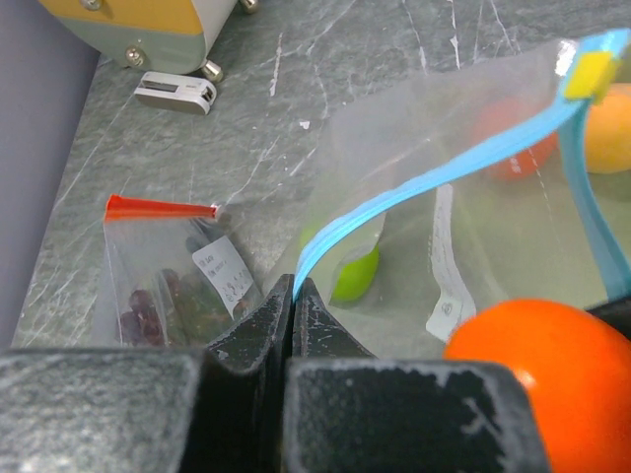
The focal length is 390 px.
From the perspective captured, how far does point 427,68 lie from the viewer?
456 millimetres

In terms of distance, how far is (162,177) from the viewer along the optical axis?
471 mm

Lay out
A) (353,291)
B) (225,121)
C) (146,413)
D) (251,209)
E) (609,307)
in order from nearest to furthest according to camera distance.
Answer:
(146,413) < (609,307) < (353,291) < (251,209) < (225,121)

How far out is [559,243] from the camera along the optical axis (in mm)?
356

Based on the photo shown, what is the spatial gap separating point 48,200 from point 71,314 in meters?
0.176

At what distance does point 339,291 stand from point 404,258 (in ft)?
0.253

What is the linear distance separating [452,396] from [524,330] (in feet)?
0.421

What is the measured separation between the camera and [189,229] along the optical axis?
309 mm

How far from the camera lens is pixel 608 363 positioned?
0.431 feet

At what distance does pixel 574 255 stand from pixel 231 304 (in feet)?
1.015

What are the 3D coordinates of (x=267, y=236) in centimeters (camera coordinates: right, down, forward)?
(-5.1, -0.4, 41.8)

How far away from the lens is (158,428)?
0.037 meters

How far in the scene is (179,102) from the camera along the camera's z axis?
1.577ft

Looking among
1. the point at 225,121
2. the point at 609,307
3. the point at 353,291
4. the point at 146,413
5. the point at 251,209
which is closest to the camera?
the point at 146,413

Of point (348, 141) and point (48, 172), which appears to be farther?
point (48, 172)

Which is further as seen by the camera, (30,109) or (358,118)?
(30,109)

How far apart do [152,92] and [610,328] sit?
51.7cm

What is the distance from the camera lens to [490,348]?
149 millimetres

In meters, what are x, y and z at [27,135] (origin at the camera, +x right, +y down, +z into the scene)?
(-0.369, -0.133, 0.489)

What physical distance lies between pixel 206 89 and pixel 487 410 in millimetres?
507

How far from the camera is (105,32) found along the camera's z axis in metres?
0.457

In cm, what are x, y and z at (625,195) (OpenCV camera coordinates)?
(29.6, -4.2, 36.3)
